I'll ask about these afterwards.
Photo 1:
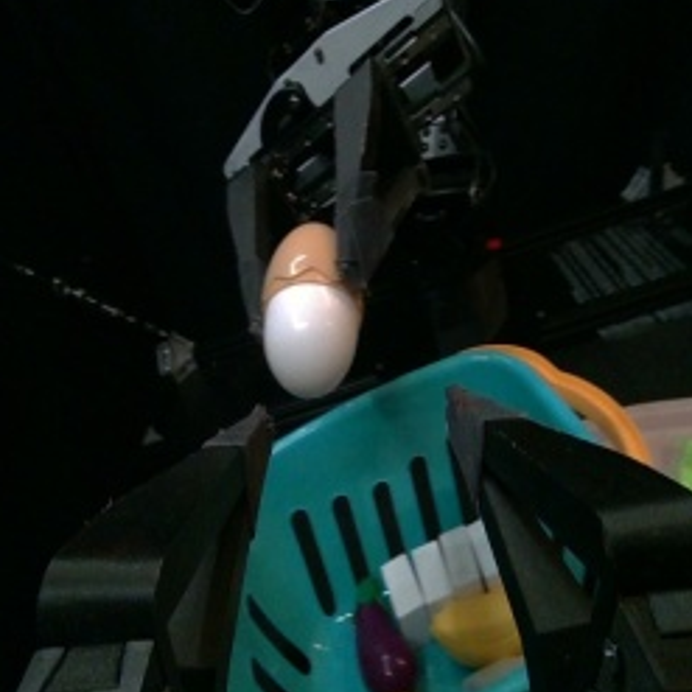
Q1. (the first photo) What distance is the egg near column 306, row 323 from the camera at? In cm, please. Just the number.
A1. 17.5

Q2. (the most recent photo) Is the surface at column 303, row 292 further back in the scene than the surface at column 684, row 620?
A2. yep

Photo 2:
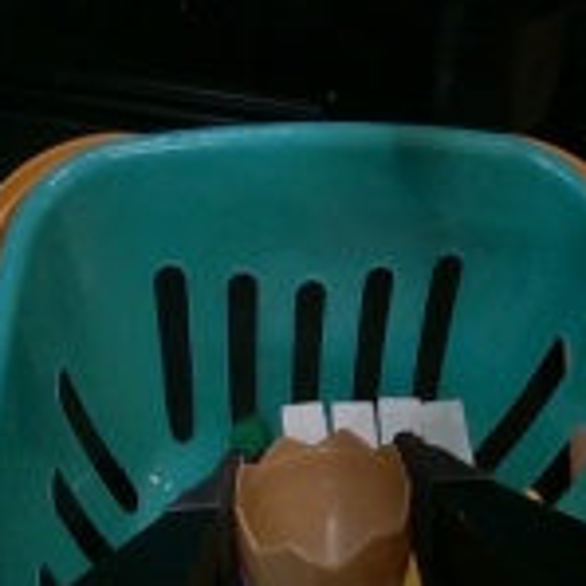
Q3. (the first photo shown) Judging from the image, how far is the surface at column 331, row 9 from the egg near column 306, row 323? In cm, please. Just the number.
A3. 15.9

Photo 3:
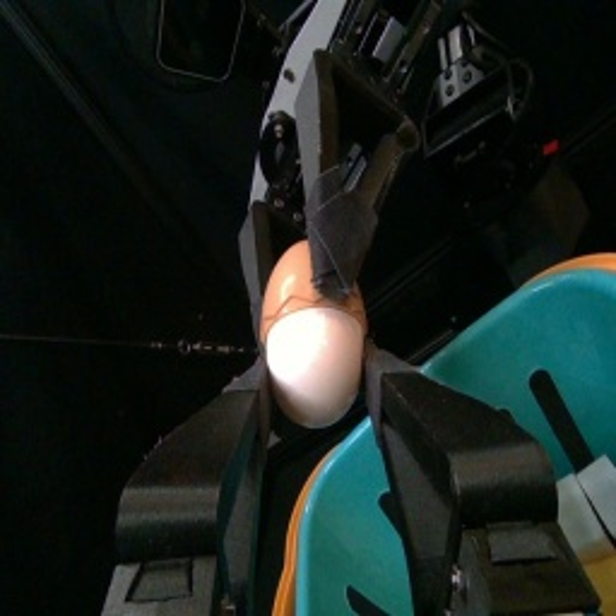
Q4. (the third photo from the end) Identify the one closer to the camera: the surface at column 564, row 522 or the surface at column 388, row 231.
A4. surface at column 564, row 522

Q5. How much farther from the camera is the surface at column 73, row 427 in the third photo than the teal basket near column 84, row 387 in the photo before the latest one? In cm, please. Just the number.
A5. 18.1

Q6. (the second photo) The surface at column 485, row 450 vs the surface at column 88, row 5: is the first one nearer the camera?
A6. yep

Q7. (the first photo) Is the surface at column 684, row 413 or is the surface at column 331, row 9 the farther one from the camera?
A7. surface at column 684, row 413

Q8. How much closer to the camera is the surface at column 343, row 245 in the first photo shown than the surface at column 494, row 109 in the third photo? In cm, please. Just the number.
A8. 17.7

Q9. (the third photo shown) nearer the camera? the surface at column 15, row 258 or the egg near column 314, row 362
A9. egg near column 314, row 362

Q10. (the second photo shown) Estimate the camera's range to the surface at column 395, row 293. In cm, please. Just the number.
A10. 30.0

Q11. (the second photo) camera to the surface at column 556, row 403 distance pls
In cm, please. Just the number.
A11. 27.0

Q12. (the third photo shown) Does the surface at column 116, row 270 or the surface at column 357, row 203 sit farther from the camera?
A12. surface at column 116, row 270

